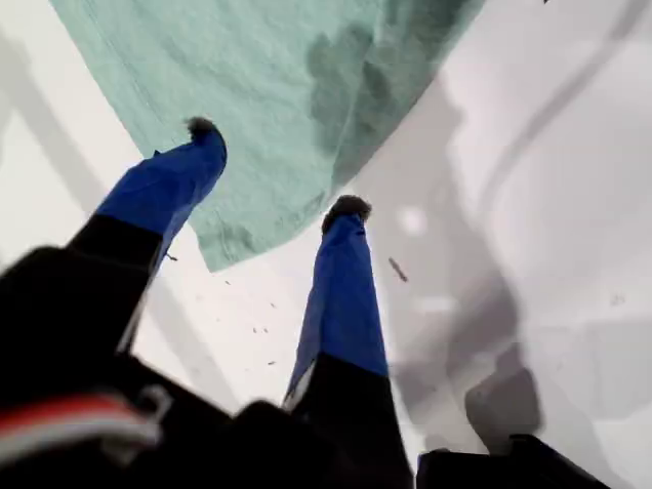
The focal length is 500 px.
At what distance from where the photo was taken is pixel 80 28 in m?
0.28

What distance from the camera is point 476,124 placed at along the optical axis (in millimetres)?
230

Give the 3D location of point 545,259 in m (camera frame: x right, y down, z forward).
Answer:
(0.105, 0.007, 0.243)

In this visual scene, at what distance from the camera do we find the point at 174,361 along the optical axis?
0.37 metres

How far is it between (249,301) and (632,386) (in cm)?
21.6

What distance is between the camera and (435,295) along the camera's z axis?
0.27 metres

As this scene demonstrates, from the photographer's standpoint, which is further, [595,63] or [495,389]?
[495,389]

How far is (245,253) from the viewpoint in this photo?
0.31m

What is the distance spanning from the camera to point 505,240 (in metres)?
0.25

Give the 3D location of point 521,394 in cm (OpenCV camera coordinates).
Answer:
(10.7, 8.2, 27.7)

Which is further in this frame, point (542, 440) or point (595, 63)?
point (542, 440)

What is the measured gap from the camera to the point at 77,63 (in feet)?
0.98

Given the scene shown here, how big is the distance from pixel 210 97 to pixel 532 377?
0.23m

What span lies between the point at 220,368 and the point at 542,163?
0.815ft

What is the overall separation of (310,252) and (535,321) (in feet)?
0.41

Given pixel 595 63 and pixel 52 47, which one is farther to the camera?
pixel 52 47

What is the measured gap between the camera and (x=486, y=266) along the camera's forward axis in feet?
0.84
